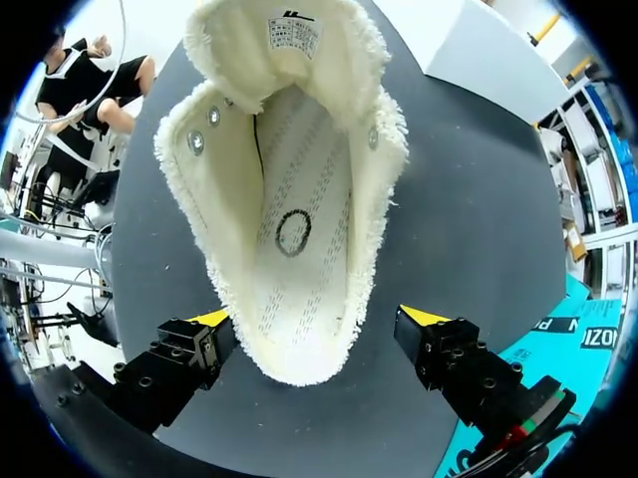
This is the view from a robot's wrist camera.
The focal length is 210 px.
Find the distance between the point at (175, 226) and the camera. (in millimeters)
149 mm.

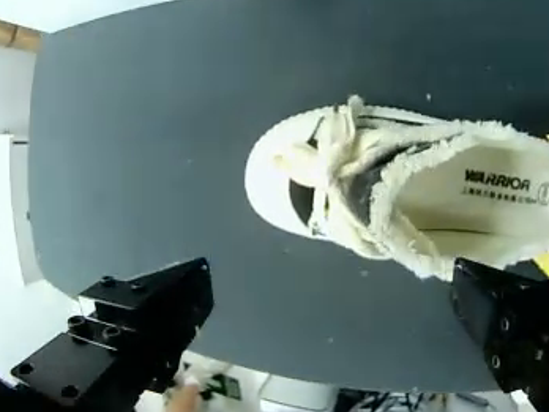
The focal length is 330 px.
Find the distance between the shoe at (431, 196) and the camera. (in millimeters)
214 mm.

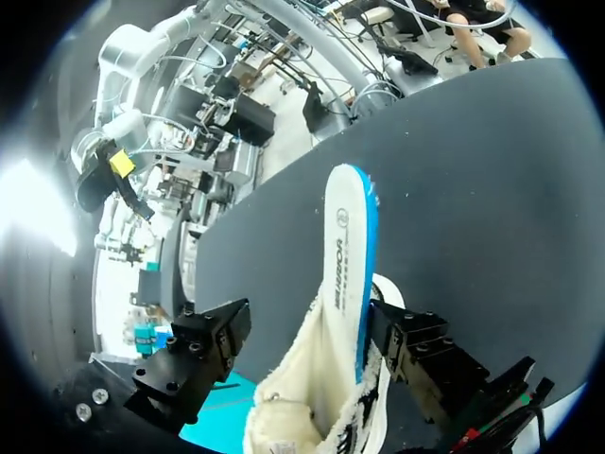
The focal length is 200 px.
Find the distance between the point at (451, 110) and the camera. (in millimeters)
148 mm.

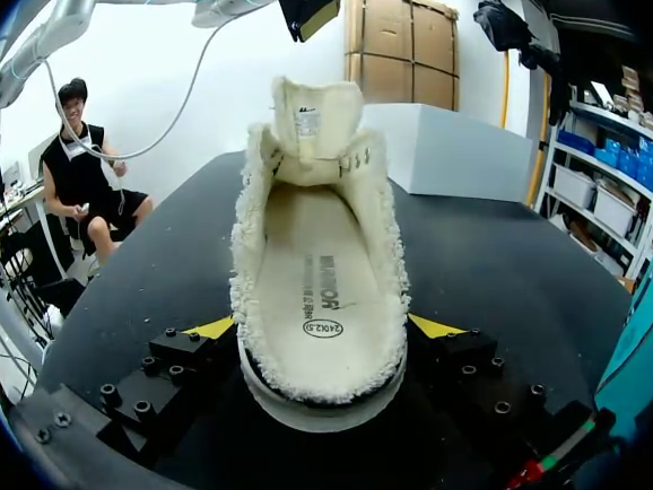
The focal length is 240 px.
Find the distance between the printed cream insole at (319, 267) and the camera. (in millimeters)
142 mm.

